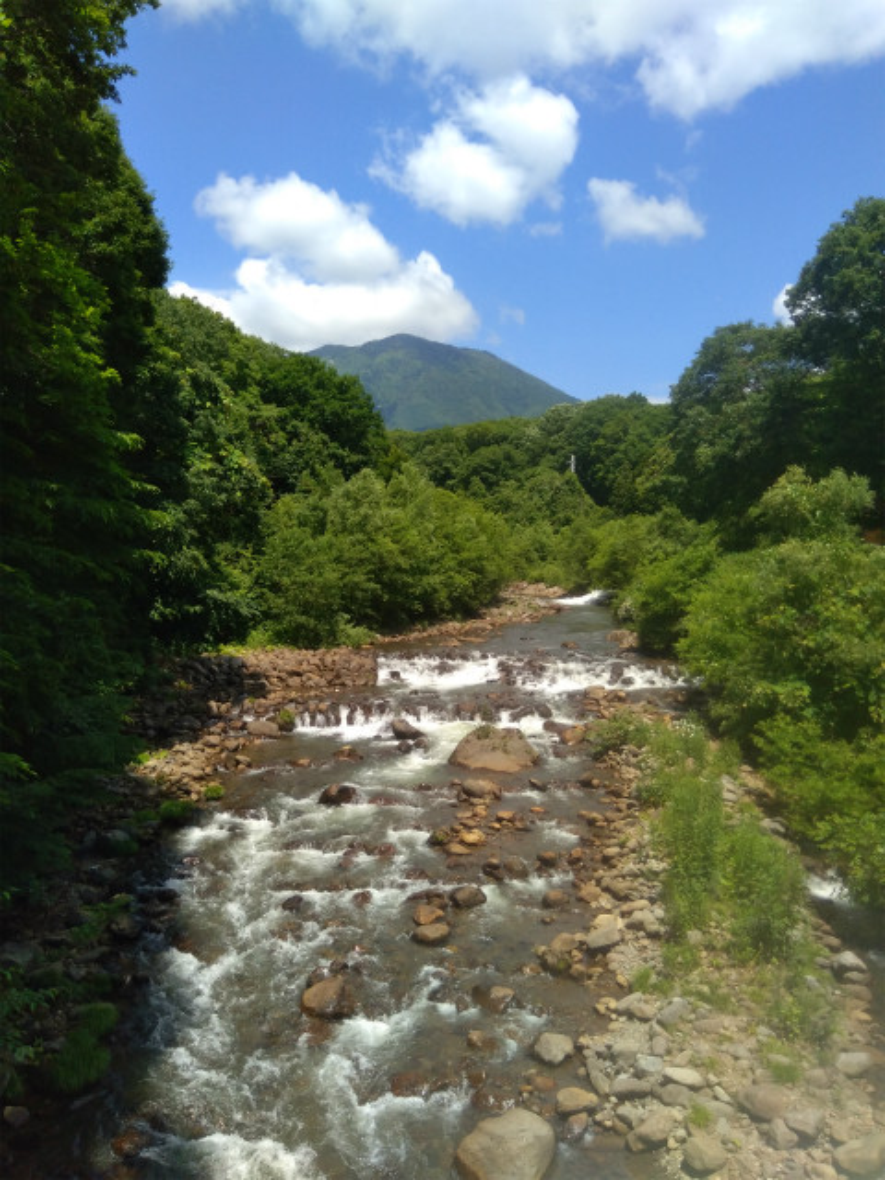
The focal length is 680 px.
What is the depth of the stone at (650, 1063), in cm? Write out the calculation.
Edge pixels: (633, 1065), (663, 1065)
True size ≈ 31.4 cm
Apparent size = 663 − 633 = 30 px
Distance from the camera = focal length × true size ÷ apparent size = 680 × 31.4 ÷ 30 = 711.7 cm
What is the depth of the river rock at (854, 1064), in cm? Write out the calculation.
Edge pixels: (835, 1064), (872, 1064)
True size ≈ 38.5 cm
Apparent size = 872 − 835 = 37 px
Distance from the camera = focal length × true size ÷ apparent size = 680 × 38.5 ÷ 37 = 707.6 cm
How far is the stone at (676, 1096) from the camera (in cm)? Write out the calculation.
Edge pixels: (653, 1092), (693, 1098)
True size ≈ 40.0 cm
Apparent size = √((693 − 653)² + (1098 − 1092)²) = 40 px
Distance from the camera = focal length × true size ÷ apparent size = 680 × 40.0 ÷ 40 = 680.0 cm
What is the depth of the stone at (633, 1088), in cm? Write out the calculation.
Edge pixels: (610, 1090), (651, 1085)
True size ≈ 41.4 cm
Apparent size = √((651 − 610)² + (1090 − 1085)²) = 41 px
Distance from the camera = focal length × true size ÷ apparent size = 680 × 41.4 ÷ 41 = 686.6 cm
